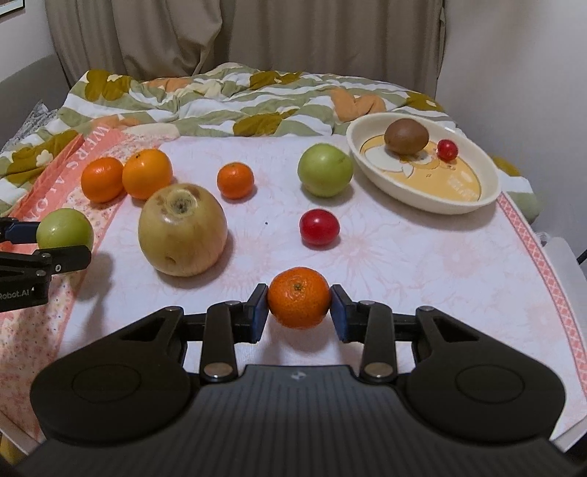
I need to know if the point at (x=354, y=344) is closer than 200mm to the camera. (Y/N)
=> Y.
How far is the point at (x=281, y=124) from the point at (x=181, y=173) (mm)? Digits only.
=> 439
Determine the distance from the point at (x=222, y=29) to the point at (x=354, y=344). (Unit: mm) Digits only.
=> 1441
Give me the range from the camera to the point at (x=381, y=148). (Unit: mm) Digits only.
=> 337
